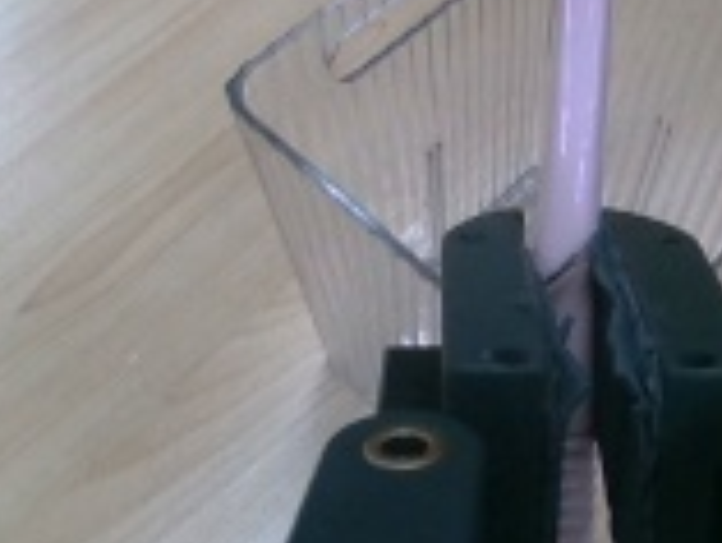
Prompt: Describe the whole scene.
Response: Dark gripper jaws reach in from the lower right, with a slim, pale pinkish-purple rod between them. Behind them is a clear, ribbed plastic container with an open top. It sits on a light surface with a wood-grain pattern.

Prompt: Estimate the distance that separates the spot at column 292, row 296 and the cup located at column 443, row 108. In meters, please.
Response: 0.080 metres

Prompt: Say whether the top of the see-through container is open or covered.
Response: Open

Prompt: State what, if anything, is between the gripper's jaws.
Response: A slim, pale pinkish-purple rod is between the gripper's jaws.

